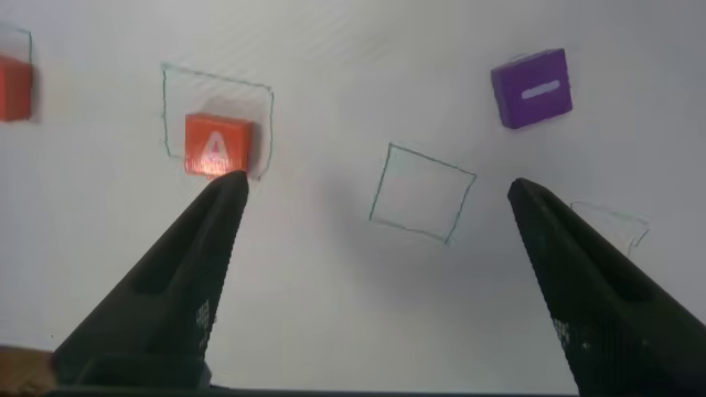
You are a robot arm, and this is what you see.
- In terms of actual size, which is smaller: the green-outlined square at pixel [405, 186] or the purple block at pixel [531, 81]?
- the purple block
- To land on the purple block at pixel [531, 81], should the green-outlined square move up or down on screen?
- up
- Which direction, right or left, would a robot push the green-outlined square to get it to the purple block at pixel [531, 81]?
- right
